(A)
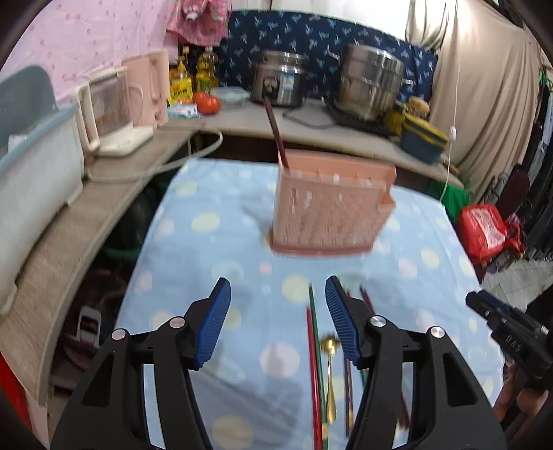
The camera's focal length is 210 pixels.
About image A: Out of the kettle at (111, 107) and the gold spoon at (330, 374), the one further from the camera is the kettle.
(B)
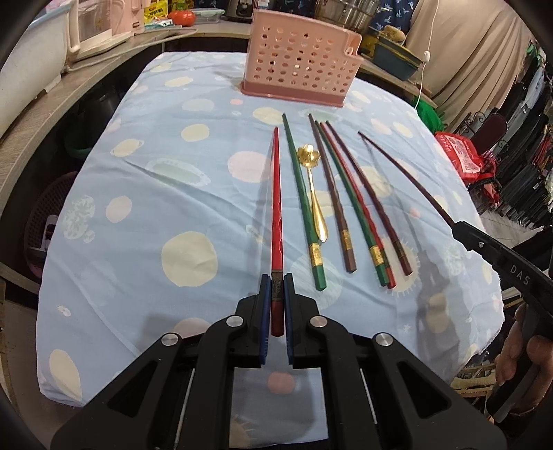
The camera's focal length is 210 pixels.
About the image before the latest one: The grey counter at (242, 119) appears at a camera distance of 0.673 m.
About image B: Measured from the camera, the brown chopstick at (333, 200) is 0.211 m away.
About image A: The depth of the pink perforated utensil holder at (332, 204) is 0.267 m.
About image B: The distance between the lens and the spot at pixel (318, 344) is 0.070 m.
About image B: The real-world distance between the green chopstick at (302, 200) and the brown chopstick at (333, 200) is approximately 0.034 m.
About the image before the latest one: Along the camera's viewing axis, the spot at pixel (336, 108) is 0.795 m out.
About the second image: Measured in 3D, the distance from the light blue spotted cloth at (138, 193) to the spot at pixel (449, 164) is 0.577 m.
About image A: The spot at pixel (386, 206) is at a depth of 0.285 m.
